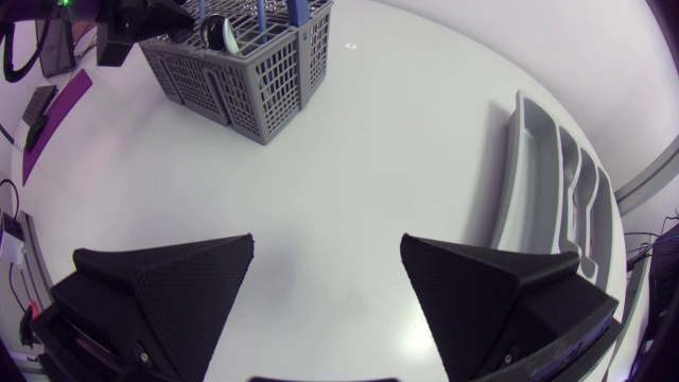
<question>How far from the camera would you say the point at (425, 376) is?
Options: 33.6 centimeters | 15.8 centimeters</question>
<answer>15.8 centimeters</answer>
<question>Taking 50 centimeters as the threshold, is the point at (190, 145) beyond it from the camera?
Options: Yes | No</question>
<answer>No</answer>
<question>Checking: how far is the point at (360, 240) from my camera right now?
Options: 13.9 centimeters | 8.7 centimeters | 22.1 centimeters</question>
<answer>22.1 centimeters</answer>
